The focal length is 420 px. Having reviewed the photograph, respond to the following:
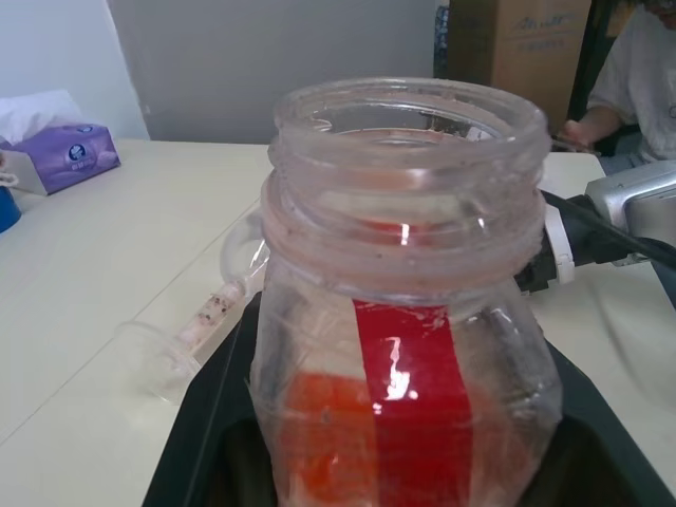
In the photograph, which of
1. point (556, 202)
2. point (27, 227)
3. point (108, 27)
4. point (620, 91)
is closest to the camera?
point (556, 202)

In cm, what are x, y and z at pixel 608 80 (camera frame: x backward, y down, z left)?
(-101.0, -43.2, -66.5)

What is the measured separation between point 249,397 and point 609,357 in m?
0.276

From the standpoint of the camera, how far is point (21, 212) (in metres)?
0.516

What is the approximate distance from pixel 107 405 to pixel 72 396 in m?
0.029

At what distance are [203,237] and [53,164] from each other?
280mm

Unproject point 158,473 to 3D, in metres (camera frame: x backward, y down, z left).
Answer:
(-0.057, 0.030, 0.025)

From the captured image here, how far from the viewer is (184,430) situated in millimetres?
61

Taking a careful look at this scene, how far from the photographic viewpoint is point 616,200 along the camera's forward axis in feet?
0.802

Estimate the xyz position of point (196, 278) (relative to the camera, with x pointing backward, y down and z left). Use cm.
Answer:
(-37.3, 2.0, 12.7)

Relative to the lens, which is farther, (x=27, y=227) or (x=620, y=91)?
(x=620, y=91)

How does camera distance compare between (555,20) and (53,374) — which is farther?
(555,20)

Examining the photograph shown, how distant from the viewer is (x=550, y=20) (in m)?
1.001

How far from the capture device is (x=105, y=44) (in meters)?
0.704

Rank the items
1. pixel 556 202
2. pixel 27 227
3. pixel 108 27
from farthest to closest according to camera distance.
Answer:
1. pixel 108 27
2. pixel 27 227
3. pixel 556 202

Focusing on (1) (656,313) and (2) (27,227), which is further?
(2) (27,227)

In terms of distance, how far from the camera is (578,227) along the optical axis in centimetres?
25.4

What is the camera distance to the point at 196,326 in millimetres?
270

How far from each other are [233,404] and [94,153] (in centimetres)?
64.5

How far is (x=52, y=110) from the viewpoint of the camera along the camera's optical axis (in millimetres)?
568

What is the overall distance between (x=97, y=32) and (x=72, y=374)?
25.51 inches

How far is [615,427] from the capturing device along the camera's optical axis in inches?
2.50

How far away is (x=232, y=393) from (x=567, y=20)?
4.113 feet
